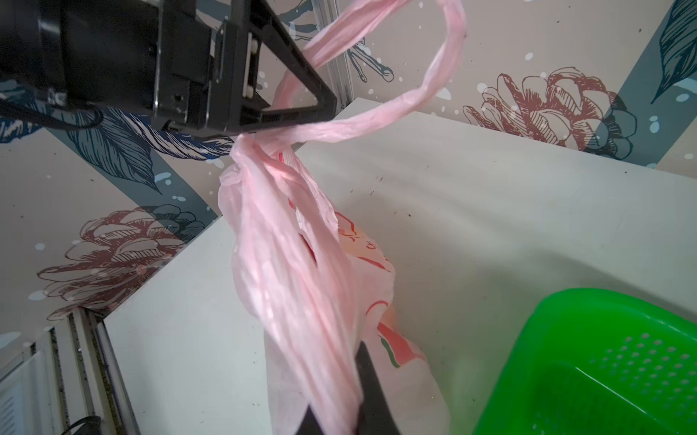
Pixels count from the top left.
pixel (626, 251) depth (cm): 31.3
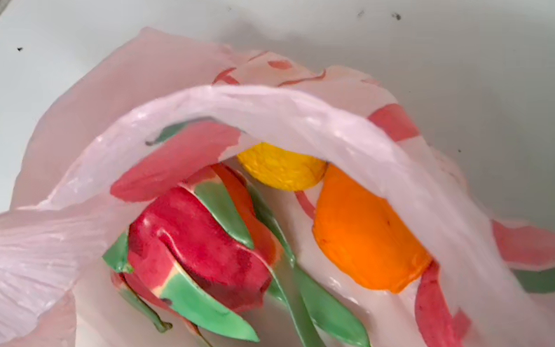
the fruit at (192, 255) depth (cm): 24.3
